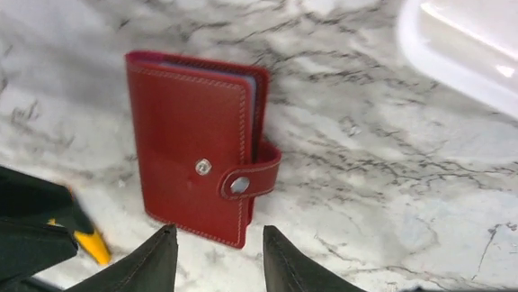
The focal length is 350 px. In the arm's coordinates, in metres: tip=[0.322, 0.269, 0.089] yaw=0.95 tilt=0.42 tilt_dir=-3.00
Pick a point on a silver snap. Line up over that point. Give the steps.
Silver snap: pixel (241, 184)
Going straight down, the gripper lands at: (242, 190)
Gap right in the image ≈ -0.001 m
Gap up in the image ≈ 0.003 m
Image right, in the arm's axes = (cos(yaw), sin(yaw)) = (cos(0.95), sin(0.95)) = (0.582, 0.813)
Image up, in the arm's axes = (-sin(yaw), cos(yaw)) = (-0.813, 0.582)
Move = gap right × image right + gap up × image up = -0.001 × (0.582, 0.813) + 0.003 × (-0.813, 0.582) = (-0.003, 0.001) m
New position = tip + move = (0.322, 0.269) + (-0.003, 0.001) = (0.319, 0.270) m
Distance to move = √((-0.003)² + 0.001²) = 0.003 m
Lined up to begin with (within 0.02 m)? 0.003 < 0.02, so yes
